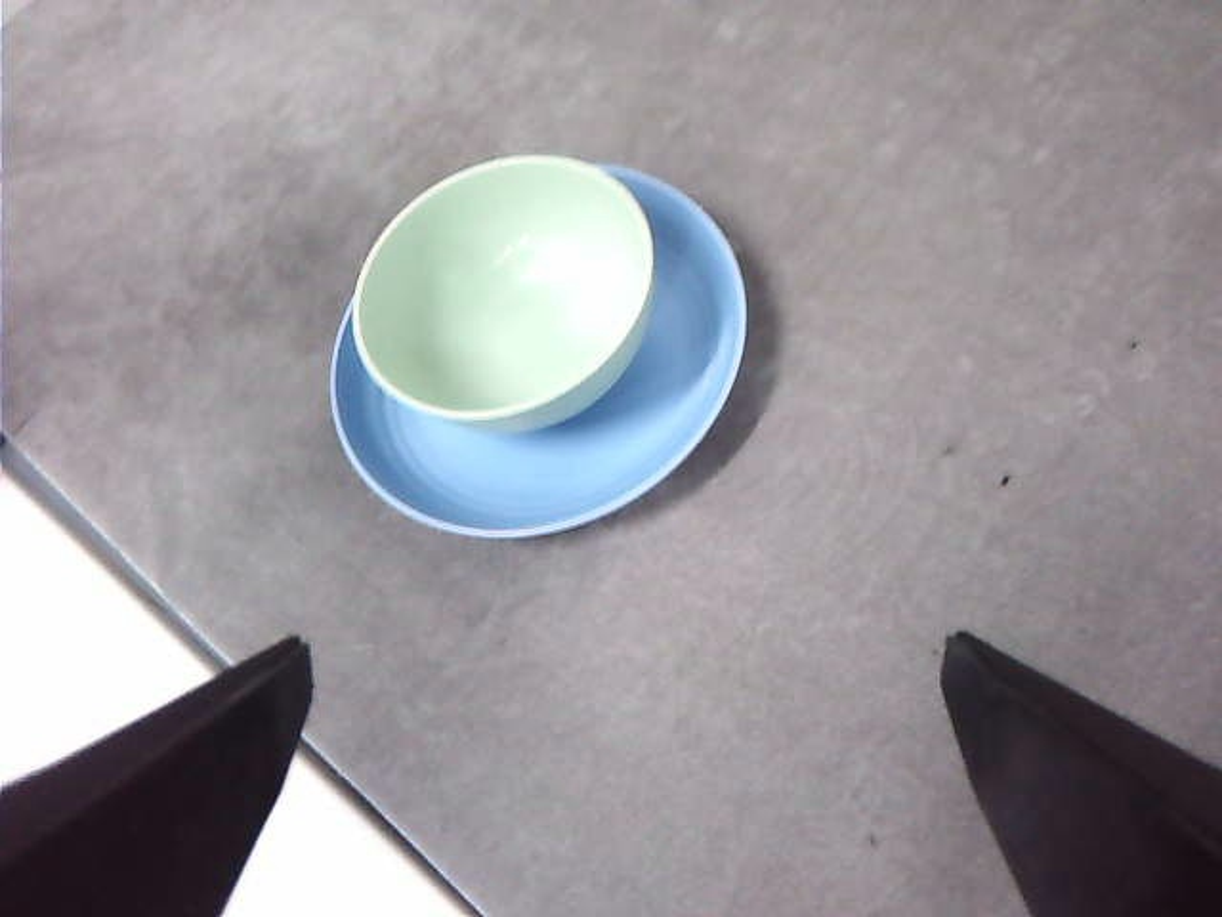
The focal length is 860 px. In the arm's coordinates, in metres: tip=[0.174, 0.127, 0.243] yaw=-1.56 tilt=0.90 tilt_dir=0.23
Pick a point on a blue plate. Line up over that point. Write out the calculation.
Blue plate: pixel (461, 478)
Spot straight below the gripper: (784, 825)
Gap right in the image ≈ -0.133 m
Gap up in the image ≈ 0.146 m
Image right, in the arm's axes = (cos(yaw), sin(yaw)) = (cos(-1.56), sin(-1.56)) = (0.011, -1.000)
Image up, in the arm's axes = (-sin(yaw), cos(yaw)) = (1.000, 0.011)
Move = gap right · image right + gap up · image up = -0.133 · (0.011, -1.000) + 0.146 · (1.000, 0.011) = (0.145, 0.135) m
Goal = tip + move = (0.174, 0.127) + (0.145, 0.135) = (0.319, 0.262) m
Length of the move = √(0.145² + 0.135²) = 0.198 m
Lined up before the move (within 0.02 m)? 0.198 ≥ 0.02, so no
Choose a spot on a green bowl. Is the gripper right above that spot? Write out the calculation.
Green bowl: pixel (503, 306)
Spot straight below the gripper: (784, 825)
Gap right in the image ≈ -0.115 m
Gap up in the image ≈ 0.235 m
Image right, in the arm's axes = (cos(yaw), sin(yaw)) = (cos(-1.56), sin(-1.56)) = (0.011, -1.000)
Image up, in the arm's axes = (-sin(yaw), cos(yaw)) = (1.000, 0.011)
Move = gap right · image right + gap up · image up = -0.115 · (0.011, -1.000) + 0.235 · (1.000, 0.011) = (0.234, 0.118) m
Goal = tip + move = (0.174, 0.127) + (0.234, 0.118) = (0.408, 0.245) m
Length of the move = √(0.234² + 0.118²) = 0.262 m
Lined up (within 0.02 m)? 0.262 ≥ 0.02, so no
